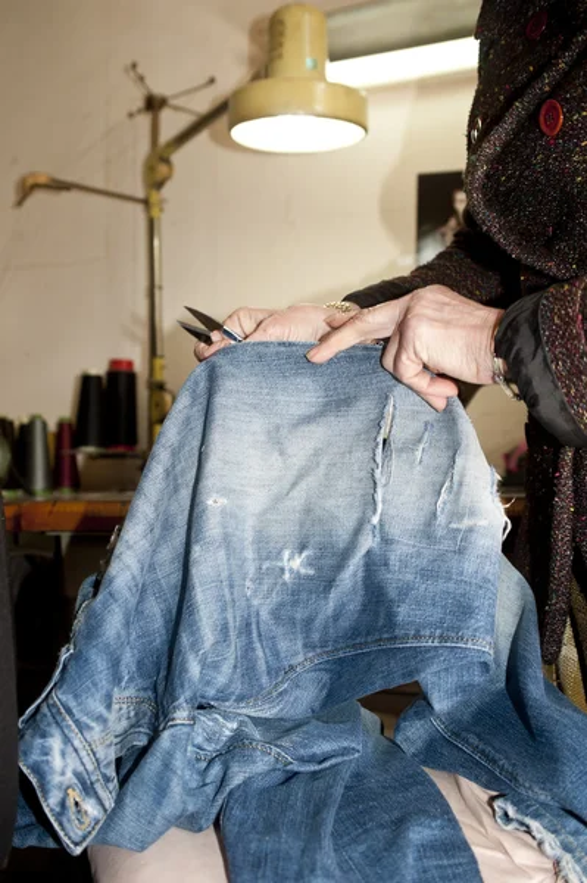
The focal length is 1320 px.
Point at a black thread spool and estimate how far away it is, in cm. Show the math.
Position in the image: (121, 406)
Endpoints: (121, 359), (121, 451)
Size in pixels = 451 - 359 = 92 px
Actual size ≈ 13.1 cm
Distance from the camera = focal length · actual size / size in pixels = 1320 · 13.1 / 92 = 188.0 cm
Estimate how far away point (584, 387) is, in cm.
68.5
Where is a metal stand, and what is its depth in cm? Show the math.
Position in the image: (153, 215)
Endpoints: (136, 62), (150, 445)
Size in pixels = √((150 - 136)² + (445 - 62)²) = 383 px
Actual size ≈ 54.0 cm
Distance from the camera = focal length · actual size / size in pixels = 1320 · 54.0 / 383 = 186.1 cm
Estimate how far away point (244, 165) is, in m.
1.96
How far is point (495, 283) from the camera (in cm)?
88.6
